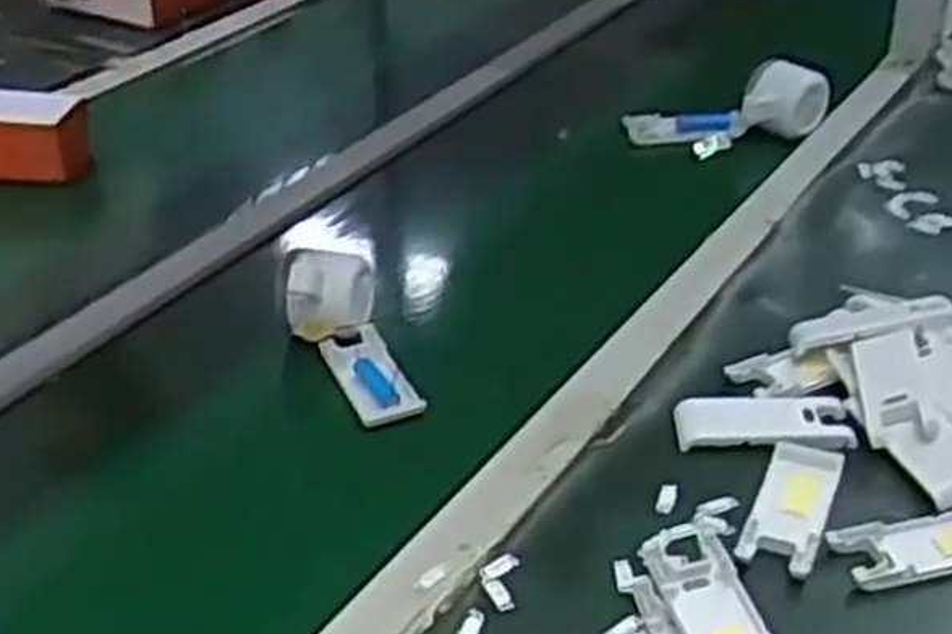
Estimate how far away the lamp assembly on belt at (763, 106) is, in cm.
109.3
